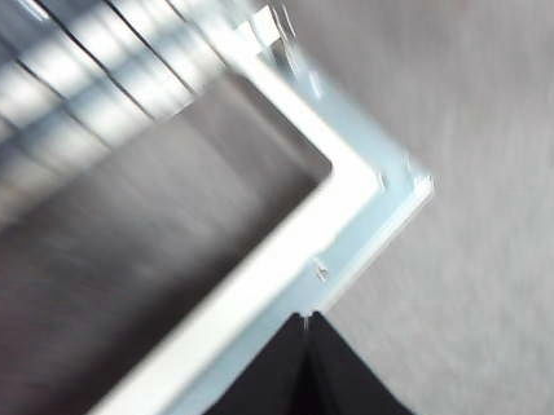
From where the picture was taken, the oven door at (181, 265) is about 13.0 inches away.
A straight line from the oven door at (181, 265) to the rack at (0, 44) would be 6.0 inches long.
The distance from point (500, 272) to point (284, 370) is 12.4 inches.
The distance between the lens and the rack at (0, 44) is 12.6 inches.
From the lens, point (500, 272) is about 14.8 inches away.
